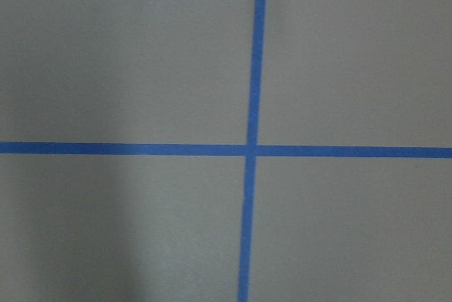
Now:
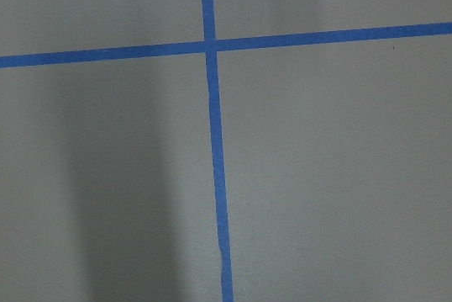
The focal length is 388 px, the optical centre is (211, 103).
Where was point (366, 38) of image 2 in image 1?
[388, 155]
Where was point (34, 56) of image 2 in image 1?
[62, 144]
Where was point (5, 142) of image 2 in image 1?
[21, 230]
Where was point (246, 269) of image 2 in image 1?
out of view
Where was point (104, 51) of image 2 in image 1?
[137, 145]
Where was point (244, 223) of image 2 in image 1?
out of view
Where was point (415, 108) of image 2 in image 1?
[424, 223]
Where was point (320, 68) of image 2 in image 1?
[344, 180]
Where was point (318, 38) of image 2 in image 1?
[345, 151]
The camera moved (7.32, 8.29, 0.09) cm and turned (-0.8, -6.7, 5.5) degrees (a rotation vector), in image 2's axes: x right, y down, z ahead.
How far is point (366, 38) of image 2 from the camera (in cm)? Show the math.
Match in image 1: (388, 155)
Lens distortion: small
With the camera's turn undone = (388, 155) rotated by (0.8, 6.7, -5.5) degrees = (450, 132)
Shift in y = 132 − 38 = 94 px
Pixels from centre = 132 − 103 = 29 px
Depth = (focal length × move down − pixels from centre × move ahead) / shift = (388 × 8.29 − 29 × 0.09) / 94 = (3216.52 − 2.61) / 94 = 3213.91 / 94 = 34.2 cm
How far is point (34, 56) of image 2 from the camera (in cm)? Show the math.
Match in image 1: (62, 144)
Lens distortion: small
With the camera's turn undone = (62, 144) rotated by (0.8, 6.7, -5.5) degrees = (116, 149)
Shift in y = 149 − 56 = 93 px
Pixels from centre = 149 − 103 = 46 px
Depth = (focal length × move down − pixels from centre × move ahead) / shift = (388 × 8.29 − 46 × 0.09) / 93 = (3216.52 − 4.14) / 93 = 3212.38 / 93 = 34.5 cm
